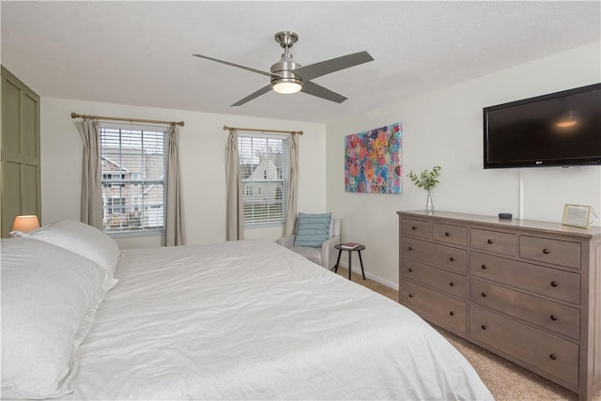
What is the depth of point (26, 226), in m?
2.543
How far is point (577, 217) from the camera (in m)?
2.168
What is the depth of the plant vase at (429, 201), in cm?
345.8
